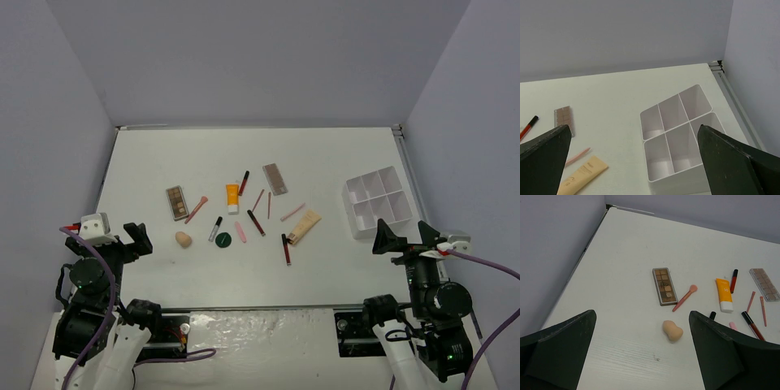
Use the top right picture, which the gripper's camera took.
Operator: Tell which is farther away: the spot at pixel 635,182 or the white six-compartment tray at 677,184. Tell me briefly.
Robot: The spot at pixel 635,182, by depth.
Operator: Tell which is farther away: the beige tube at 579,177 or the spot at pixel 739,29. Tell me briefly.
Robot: The spot at pixel 739,29, by depth.
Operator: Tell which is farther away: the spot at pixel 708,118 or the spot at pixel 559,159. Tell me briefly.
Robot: The spot at pixel 708,118, by depth.
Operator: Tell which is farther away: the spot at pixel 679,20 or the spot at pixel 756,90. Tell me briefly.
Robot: The spot at pixel 679,20, by depth.
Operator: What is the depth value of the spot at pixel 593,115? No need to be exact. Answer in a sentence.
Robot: The depth is 0.63 m.
